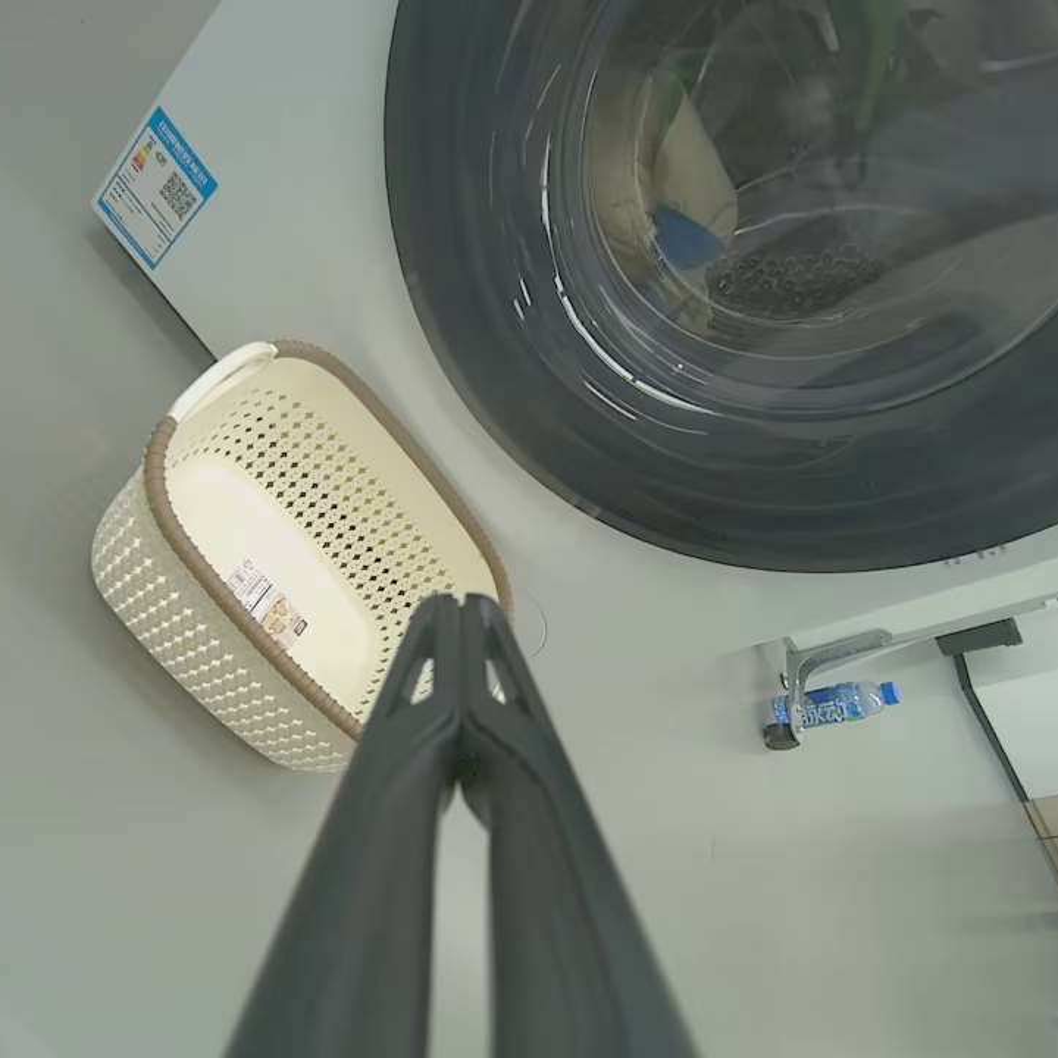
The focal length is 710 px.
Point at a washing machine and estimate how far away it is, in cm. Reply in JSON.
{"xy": [858, 306], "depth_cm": 45.8}
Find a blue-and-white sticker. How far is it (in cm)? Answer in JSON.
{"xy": [159, 188], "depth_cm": 53.8}
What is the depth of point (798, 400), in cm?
46.0
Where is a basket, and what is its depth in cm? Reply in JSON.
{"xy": [290, 526], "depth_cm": 61.7}
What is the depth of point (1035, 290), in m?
0.38
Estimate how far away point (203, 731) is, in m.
0.50
